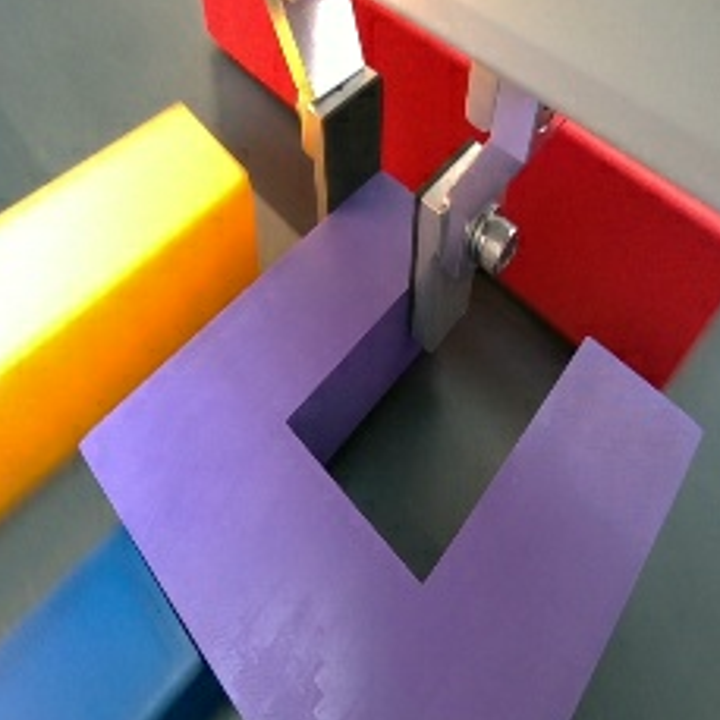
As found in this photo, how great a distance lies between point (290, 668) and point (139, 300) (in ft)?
0.286

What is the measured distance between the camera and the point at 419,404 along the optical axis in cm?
15.6

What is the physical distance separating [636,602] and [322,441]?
92 millimetres

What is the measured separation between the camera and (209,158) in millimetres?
149

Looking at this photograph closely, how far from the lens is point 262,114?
0.221 metres

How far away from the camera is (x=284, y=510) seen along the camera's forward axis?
11.0 cm

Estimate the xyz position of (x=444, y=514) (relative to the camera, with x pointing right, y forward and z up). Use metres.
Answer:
(0.024, 0.140, -0.033)

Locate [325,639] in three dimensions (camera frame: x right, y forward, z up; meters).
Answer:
(-0.007, 0.098, -0.042)

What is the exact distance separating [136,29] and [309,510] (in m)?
0.231

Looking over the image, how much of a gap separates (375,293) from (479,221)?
1.28 inches

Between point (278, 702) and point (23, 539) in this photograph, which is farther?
point (23, 539)

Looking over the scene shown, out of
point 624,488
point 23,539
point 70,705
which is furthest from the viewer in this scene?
point 23,539

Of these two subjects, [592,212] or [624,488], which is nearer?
[624,488]

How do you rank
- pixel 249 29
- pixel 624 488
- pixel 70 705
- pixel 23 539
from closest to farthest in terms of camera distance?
pixel 70 705 → pixel 624 488 → pixel 23 539 → pixel 249 29

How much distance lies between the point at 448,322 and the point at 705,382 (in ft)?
0.292

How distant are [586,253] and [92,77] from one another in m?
0.226

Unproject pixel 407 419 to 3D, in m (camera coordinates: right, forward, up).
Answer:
(0.015, 0.153, -0.014)

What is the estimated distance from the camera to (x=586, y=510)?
4.38 inches

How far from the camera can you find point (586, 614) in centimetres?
10.1

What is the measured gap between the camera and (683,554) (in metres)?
0.135

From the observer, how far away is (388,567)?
105mm

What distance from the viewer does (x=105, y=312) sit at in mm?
132

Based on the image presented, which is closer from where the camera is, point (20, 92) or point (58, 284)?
point (58, 284)
